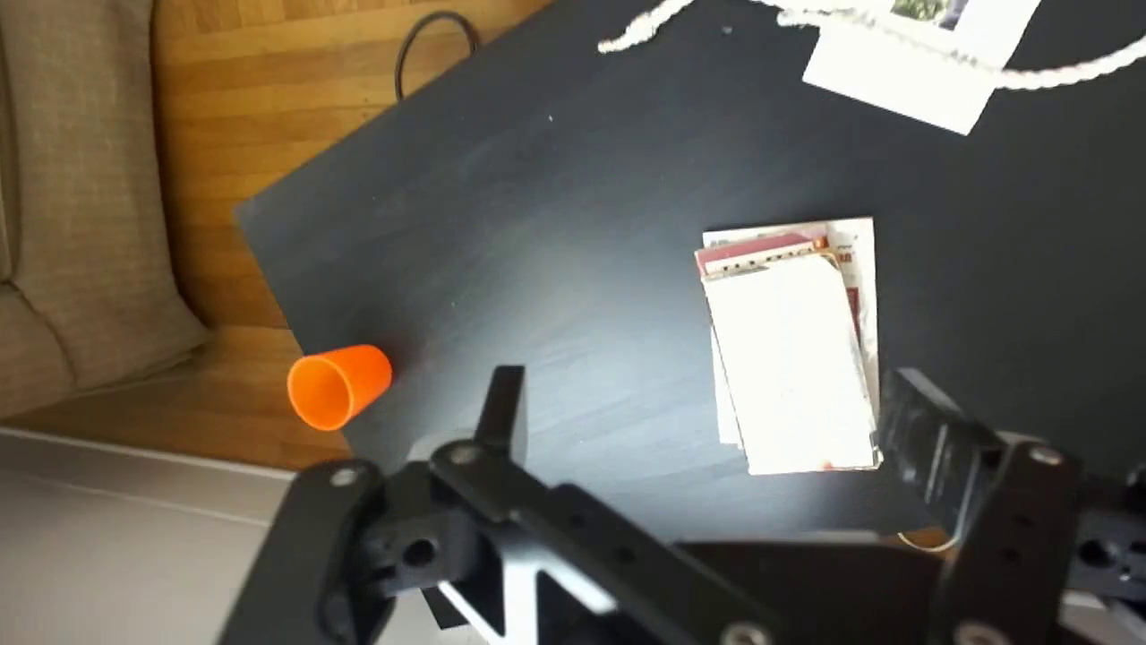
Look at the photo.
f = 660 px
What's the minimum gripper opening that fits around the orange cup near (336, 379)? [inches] Around 3.9 in across.
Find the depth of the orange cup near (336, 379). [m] Roughly 0.698 m.
